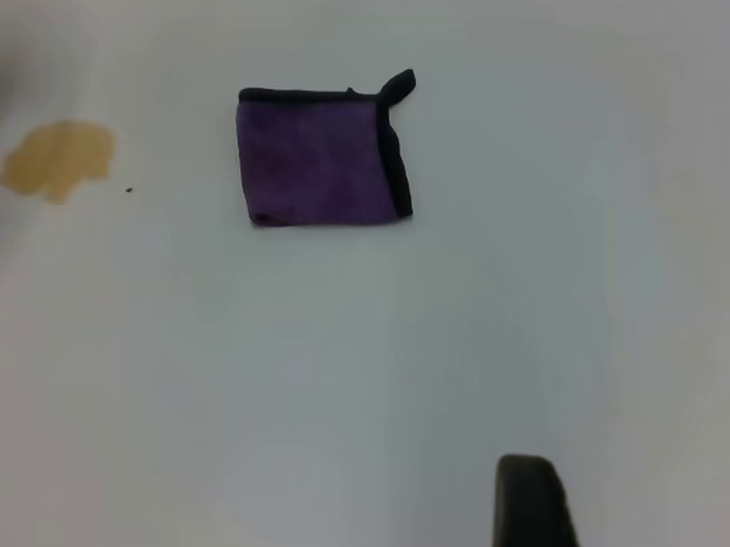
<question>Verify: the point at column 676, row 536 has smaller depth from the camera than the point at column 204, row 238.</question>
<answer>Yes</answer>
<question>At what distance from the camera does the rag near column 324, row 161 appear? Answer in a sentence.</question>
<answer>The depth of the rag near column 324, row 161 is 596 millimetres.</answer>
<question>How far from the point at column 563, row 242 is the rag near column 324, row 161? Answer in a sentence.</question>
<answer>The Euclidean distance from the rag near column 324, row 161 to the point at column 563, row 242 measures 172 millimetres.</answer>
<question>Determine the distance from the stain near column 55, row 161 to the point at column 446, row 351. Answer in a sentence.</question>
<answer>distance from the stain near column 55, row 161 to the point at column 446, row 351 is roughly 304 millimetres</answer>
